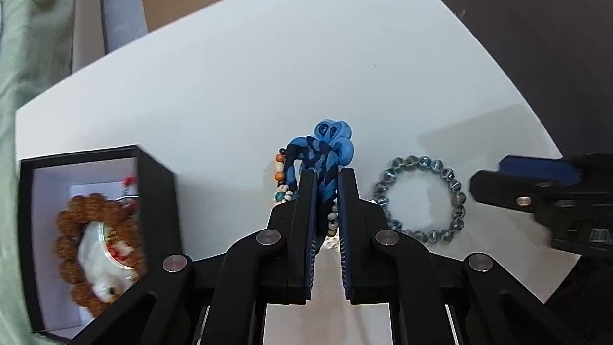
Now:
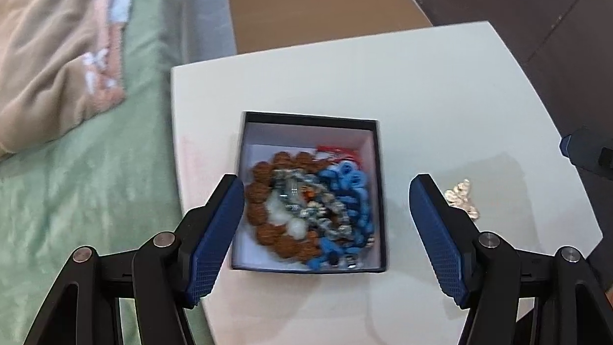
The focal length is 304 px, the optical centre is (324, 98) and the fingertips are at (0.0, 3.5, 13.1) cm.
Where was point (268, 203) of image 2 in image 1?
[78, 259]
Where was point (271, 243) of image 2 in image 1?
[85, 305]
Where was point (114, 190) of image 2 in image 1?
out of view
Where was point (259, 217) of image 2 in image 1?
[72, 275]
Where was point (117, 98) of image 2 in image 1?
out of view
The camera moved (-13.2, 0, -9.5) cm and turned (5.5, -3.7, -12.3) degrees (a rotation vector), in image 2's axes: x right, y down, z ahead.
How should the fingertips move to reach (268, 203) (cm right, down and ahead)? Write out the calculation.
Match in image 1: (78, 259)
Lens distortion: too large to triangulate
Depth ≈ 22.9 cm
Right of the camera ≈ -4.5 cm
Down from the camera ≈ 8.3 cm
From the fingertips = (right, down, depth) - fingertips = (-4.5, 8.3, 22.9) - (0.0, 3.5, 13.1) = (-4.5, 4.8, 9.8) cm
Between the fingers? no
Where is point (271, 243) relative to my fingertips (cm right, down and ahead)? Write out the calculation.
Match in image 1: (85, 305)
Lens distortion: too large to triangulate
Depth ≈ 20.8 cm
Right of the camera ≈ -4.0 cm
Down from the camera ≈ 10.9 cm
From the fingertips = (right, down, depth) - fingertips = (-4.0, 10.9, 20.8) - (0.0, 3.5, 13.1) = (-4.0, 7.4, 7.7) cm
Between the fingers? no
